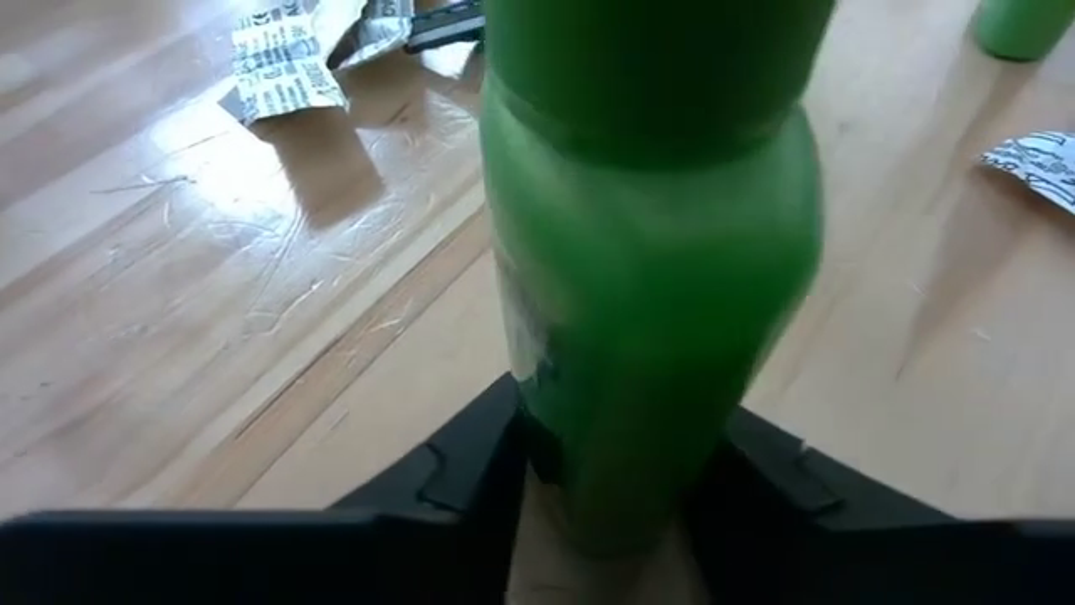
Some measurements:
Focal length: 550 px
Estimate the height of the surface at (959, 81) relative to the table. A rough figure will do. 0 cm
